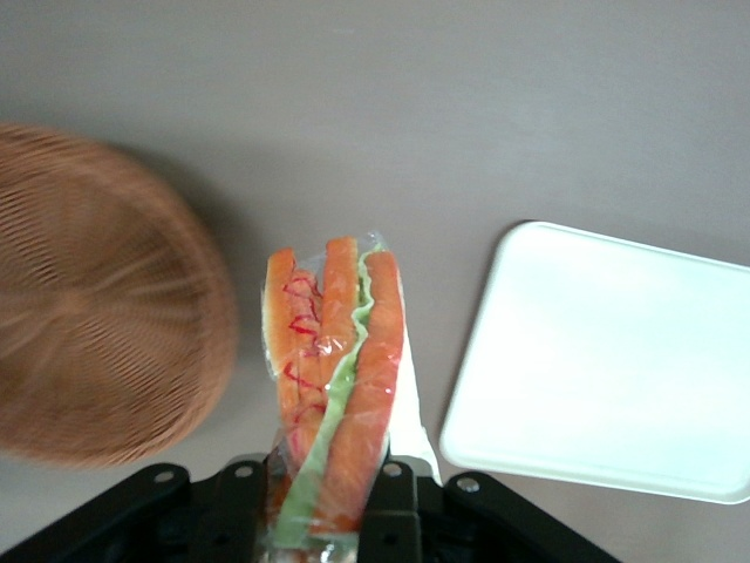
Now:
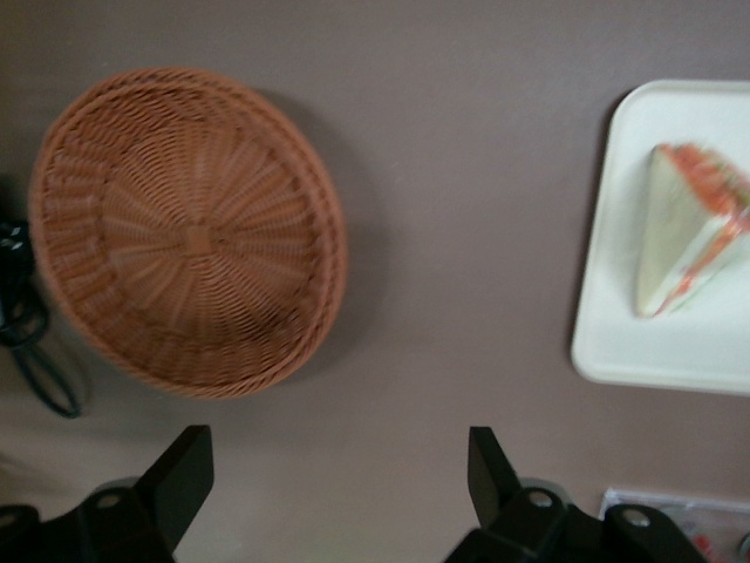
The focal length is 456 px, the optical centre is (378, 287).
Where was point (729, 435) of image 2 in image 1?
[559, 511]
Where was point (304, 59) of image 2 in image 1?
[208, 134]
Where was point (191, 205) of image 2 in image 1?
[66, 264]
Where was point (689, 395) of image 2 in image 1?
[533, 479]
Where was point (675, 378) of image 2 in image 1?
[524, 465]
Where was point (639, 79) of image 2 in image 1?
[527, 213]
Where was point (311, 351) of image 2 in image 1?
[186, 431]
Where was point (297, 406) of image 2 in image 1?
hidden
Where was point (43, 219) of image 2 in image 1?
out of view
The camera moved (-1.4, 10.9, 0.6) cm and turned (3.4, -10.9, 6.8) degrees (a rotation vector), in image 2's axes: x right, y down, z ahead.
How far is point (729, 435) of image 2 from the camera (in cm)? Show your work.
In image 1: (559, 511)
Lens distortion: small
Without the rotation = (559, 511) rotated by (-3.4, 10.9, -6.8) degrees = (709, 541)
Shift in y = 541 - 435 = 106 px
Pixels from centre = 541 - 287 = 254 px
Depth = (focal length * move down - pixels from centre * move ahead) / shift = (456 * 10.9 - 254 * 0.6) / 106 = (4970.4 - 152.4) / 106 = 4818 / 106 = 45.5 cm
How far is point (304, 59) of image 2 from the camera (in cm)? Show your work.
In image 1: (208, 134)
Lens distortion: small
Without the rotation = (208, 134) rotated by (-3.4, 10.9, -6.8) degrees = (289, 185)
Shift in y = 185 - 59 = 126 px
Pixels from centre = 185 - 287 = -102 px
Depth = (focal length * move down - pixels from centre * move ahead) / shift = (456 * 10.9 - (-102) * 0.6) / 126 = (4970.4 - (-61.2)) / 126 = 5031.6 / 126 = 39.9 cm
